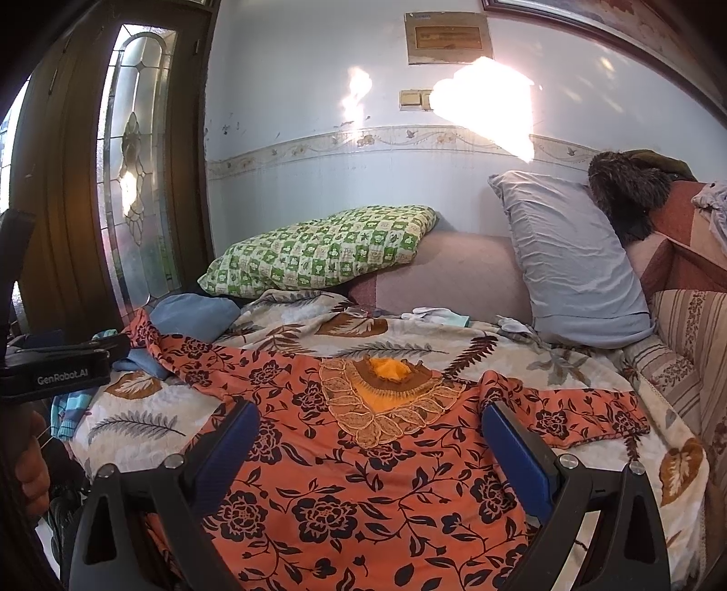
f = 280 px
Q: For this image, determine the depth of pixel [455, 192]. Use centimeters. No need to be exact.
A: about 88 cm
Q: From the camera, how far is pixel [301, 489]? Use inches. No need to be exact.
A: about 11 in
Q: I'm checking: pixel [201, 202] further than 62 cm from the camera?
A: yes
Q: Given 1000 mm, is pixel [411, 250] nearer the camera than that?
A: yes
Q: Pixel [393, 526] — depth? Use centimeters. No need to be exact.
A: about 24 cm
